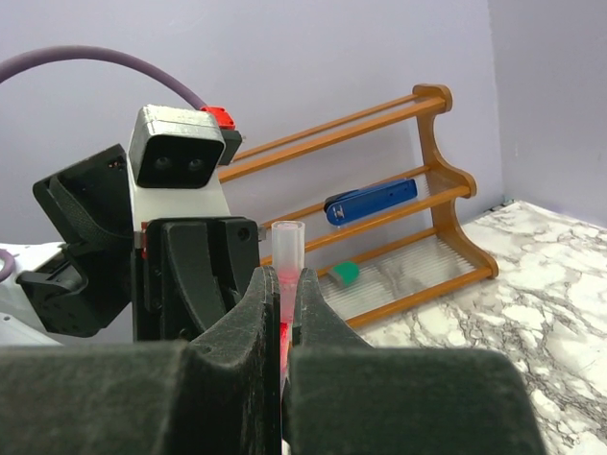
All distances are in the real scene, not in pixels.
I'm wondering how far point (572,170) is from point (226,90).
Going straight from point (226,90) to point (572,170) covers 63.9cm.
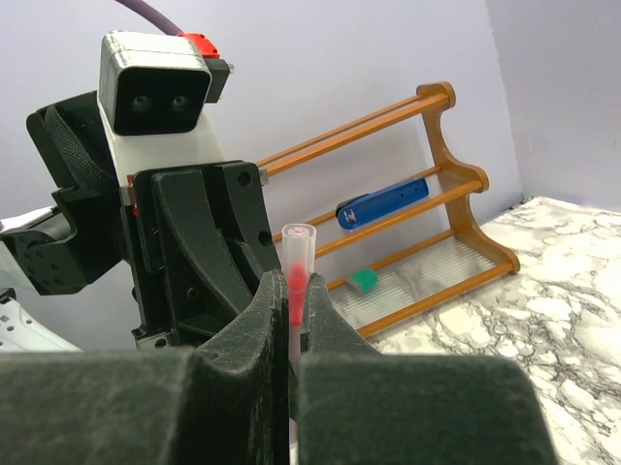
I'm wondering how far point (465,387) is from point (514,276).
Going straight from point (514,276) to point (465,387) covers 65.3cm.
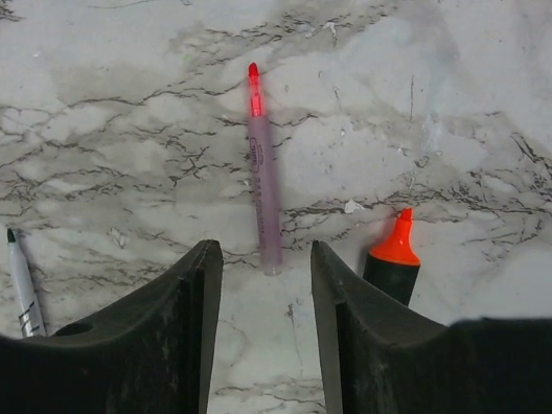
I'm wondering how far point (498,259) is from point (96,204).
Going straight from point (96,204) to point (498,259) covers 21.8cm.
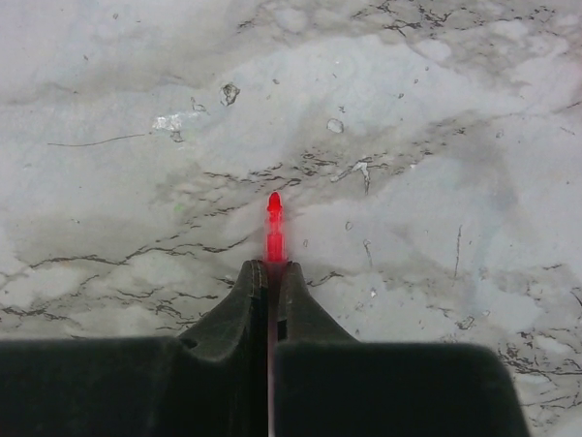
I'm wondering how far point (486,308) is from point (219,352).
Going straight from point (219,352) to point (486,308) covers 14.0cm.
